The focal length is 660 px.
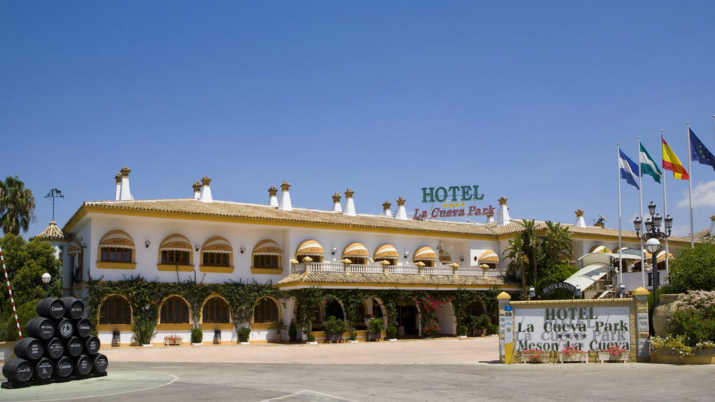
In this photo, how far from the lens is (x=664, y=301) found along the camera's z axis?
24.3 m

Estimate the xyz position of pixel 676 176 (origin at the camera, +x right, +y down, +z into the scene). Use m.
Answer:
(16.66, -1.30, 34.31)

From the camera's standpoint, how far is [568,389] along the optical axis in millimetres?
15609

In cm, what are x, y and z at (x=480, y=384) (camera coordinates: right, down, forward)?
(312, 468, 1670)

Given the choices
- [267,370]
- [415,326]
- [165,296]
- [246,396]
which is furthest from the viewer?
[415,326]

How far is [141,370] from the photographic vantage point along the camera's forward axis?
22.5 meters

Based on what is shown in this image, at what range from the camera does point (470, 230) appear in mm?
50188

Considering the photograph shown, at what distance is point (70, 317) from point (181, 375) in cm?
380

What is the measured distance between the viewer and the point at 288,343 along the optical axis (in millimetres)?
39094

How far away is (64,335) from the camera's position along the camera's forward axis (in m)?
19.4

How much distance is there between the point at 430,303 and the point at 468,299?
3.56 meters

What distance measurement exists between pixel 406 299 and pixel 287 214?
371 inches

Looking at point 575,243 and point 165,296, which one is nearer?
point 165,296

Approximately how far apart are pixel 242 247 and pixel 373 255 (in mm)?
9371

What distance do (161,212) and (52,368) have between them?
1880 cm

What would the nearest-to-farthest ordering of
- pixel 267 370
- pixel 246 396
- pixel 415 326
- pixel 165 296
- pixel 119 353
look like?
pixel 246 396, pixel 267 370, pixel 119 353, pixel 165 296, pixel 415 326

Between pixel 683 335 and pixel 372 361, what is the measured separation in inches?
447

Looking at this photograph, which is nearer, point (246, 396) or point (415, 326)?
point (246, 396)

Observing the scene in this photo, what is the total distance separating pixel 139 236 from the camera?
37438 mm

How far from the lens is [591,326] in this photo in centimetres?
2305

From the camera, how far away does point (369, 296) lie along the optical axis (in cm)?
4031

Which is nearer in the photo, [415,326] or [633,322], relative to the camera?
[633,322]

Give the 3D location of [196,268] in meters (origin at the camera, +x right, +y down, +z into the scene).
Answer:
(-9.47, 3.97, 38.62)
